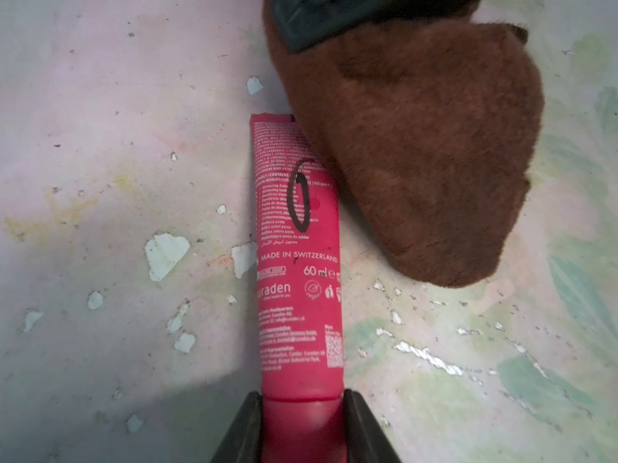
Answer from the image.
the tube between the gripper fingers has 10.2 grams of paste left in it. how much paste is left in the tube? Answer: there are 10.2 grams of paste left in the tube.
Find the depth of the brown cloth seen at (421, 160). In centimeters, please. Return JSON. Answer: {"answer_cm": 10.1}
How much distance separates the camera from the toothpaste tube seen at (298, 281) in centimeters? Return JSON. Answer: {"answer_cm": 9.5}
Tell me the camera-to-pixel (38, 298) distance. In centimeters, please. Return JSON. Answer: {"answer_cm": 9.9}
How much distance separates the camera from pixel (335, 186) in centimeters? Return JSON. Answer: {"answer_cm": 11.8}
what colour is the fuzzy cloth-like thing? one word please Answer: brown
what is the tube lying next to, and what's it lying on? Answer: the tube is next to the fuzzy cloth-like thing, on a worn surface with chipped paint.
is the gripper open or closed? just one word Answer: open
